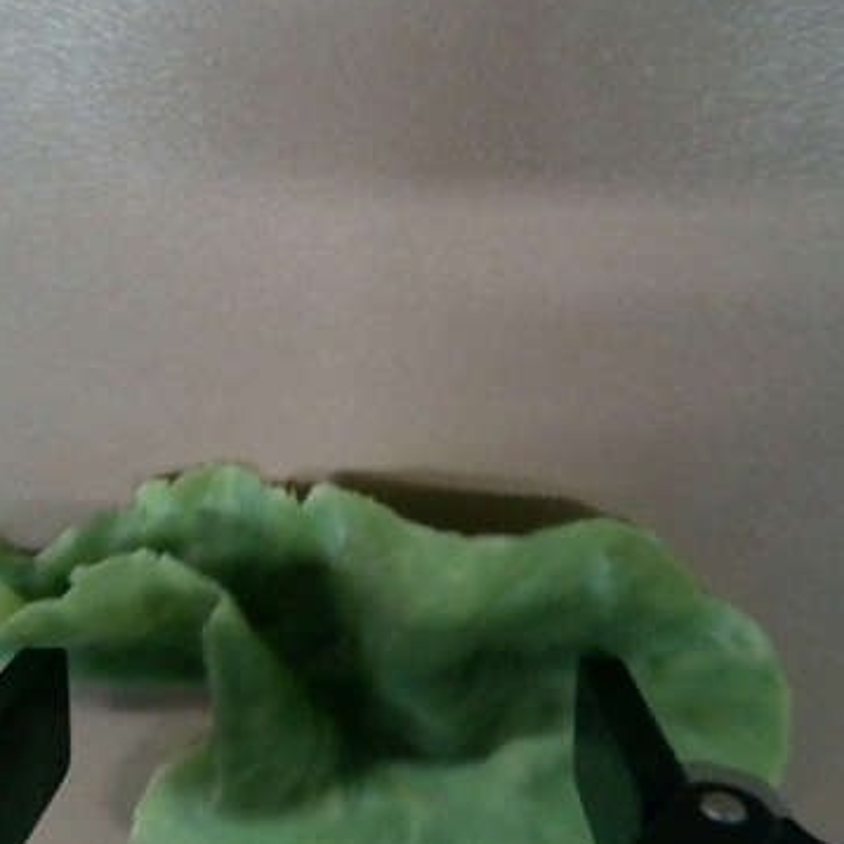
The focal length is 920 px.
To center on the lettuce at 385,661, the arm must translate right.
